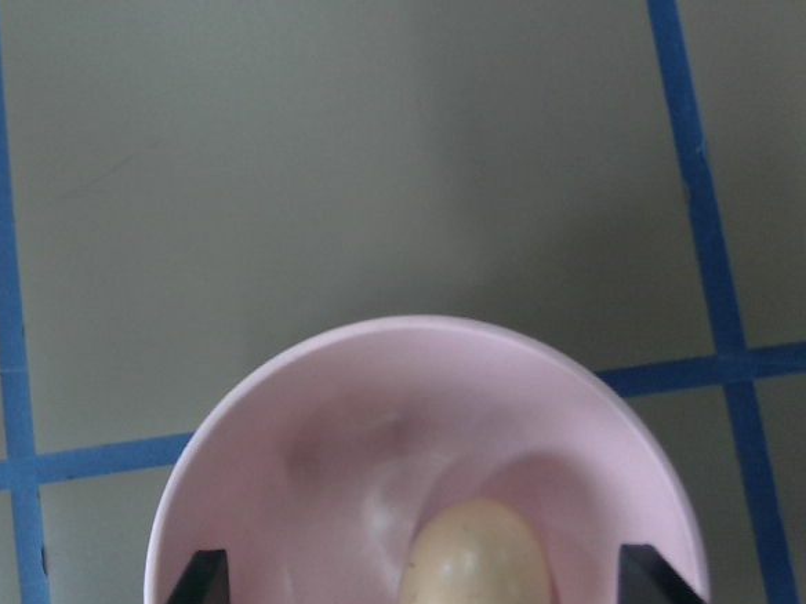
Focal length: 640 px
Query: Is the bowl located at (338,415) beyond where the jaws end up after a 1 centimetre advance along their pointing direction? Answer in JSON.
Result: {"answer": true}
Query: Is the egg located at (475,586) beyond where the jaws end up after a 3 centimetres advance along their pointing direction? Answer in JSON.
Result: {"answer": false}
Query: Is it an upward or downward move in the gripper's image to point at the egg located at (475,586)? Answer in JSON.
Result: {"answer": "down"}
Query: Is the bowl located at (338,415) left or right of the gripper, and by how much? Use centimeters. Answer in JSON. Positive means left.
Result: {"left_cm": 2.1}
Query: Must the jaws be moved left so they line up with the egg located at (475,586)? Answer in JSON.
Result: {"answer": false}
